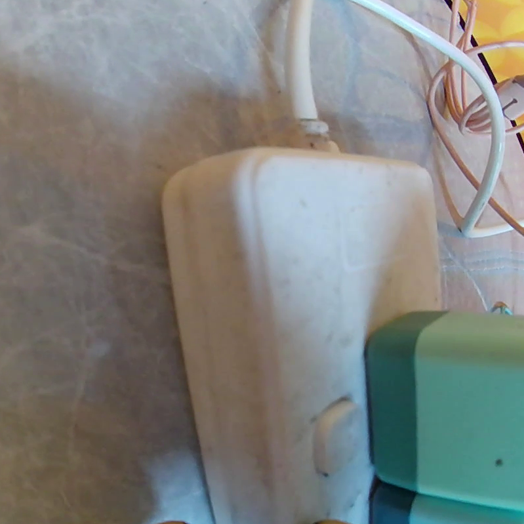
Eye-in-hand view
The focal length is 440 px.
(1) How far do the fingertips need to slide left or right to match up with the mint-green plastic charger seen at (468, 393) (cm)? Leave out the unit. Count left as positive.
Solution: -5.2
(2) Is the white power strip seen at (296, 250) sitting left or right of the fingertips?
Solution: right
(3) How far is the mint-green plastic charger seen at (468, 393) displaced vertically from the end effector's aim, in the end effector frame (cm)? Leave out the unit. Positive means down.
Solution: -3.2
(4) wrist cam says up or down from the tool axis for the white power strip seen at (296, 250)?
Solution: up
